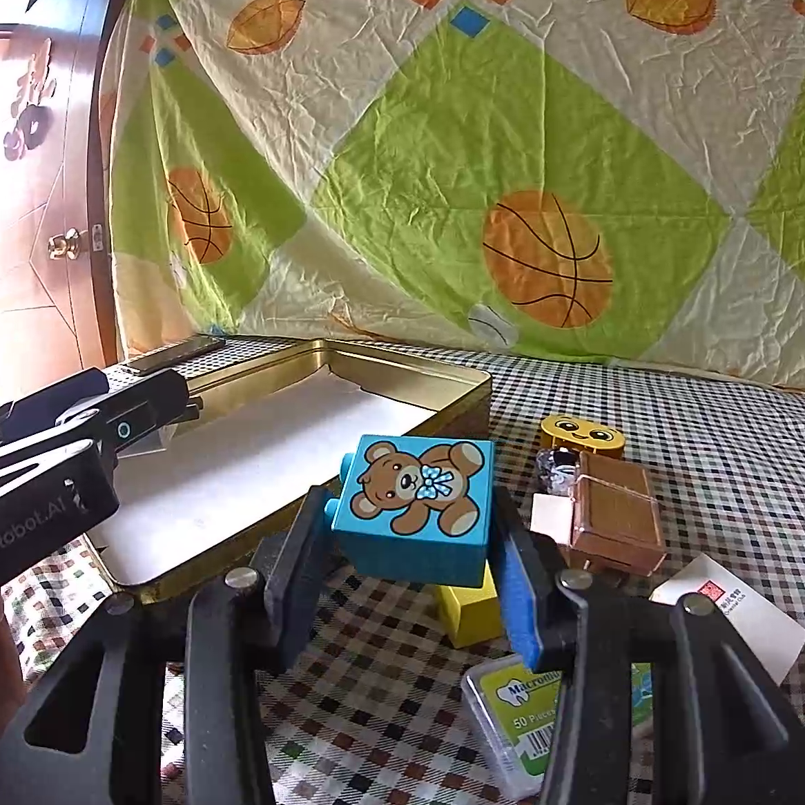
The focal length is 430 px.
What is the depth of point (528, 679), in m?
0.112
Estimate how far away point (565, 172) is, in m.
0.406
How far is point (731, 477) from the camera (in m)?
0.249
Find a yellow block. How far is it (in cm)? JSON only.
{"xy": [467, 611], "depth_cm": 14.4}
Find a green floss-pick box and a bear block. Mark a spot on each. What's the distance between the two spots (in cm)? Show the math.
Green floss-pick box: at (509, 701), depth ≈ 10.5 cm
Bear block: at (409, 514), depth ≈ 9.7 cm
Difference across the image ≈ 7.7 cm
Depth difference = 10.5 - 9.7 = 0.8 cm
Total distance = sqrt(difference across the image^2 + depth difference^2) = sqrt(7.7^2 + 0.8^2) = 7.7 cm
